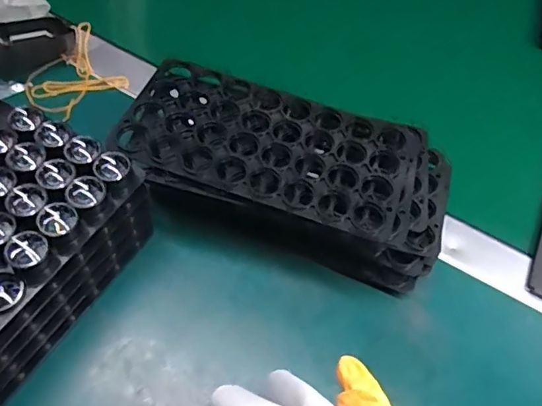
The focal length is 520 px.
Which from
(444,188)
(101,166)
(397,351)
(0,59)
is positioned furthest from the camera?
(0,59)

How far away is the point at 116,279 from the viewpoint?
0.374 m

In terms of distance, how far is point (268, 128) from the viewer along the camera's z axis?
1.203 feet

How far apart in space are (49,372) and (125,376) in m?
0.047

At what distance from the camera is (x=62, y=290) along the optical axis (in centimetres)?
31.6

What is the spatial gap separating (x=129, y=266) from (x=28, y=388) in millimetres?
100

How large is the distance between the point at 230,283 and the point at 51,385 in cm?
13.3

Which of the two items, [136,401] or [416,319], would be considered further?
[416,319]

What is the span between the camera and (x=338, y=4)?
80.1 centimetres

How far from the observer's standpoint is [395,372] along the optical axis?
1.158ft

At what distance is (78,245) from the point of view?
0.306 metres

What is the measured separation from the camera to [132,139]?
0.355 m

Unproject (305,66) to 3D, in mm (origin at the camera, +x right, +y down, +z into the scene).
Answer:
(57, -224, 854)

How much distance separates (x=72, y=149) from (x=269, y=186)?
0.126 meters

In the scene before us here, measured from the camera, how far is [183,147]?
1.163 feet

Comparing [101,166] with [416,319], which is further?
[416,319]

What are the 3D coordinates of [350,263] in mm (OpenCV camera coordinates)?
(58, 44, 380)

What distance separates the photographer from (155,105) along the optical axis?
37.4 cm

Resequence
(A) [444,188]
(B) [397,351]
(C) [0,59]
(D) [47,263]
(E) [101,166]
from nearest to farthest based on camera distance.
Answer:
(D) [47,263] → (E) [101,166] → (B) [397,351] → (A) [444,188] → (C) [0,59]

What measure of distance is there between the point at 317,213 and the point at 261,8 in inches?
23.83

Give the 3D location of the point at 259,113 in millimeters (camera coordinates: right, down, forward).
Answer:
(-8, -65, 373)

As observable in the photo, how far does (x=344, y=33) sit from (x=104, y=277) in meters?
0.594

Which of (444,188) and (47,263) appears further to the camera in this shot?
(444,188)
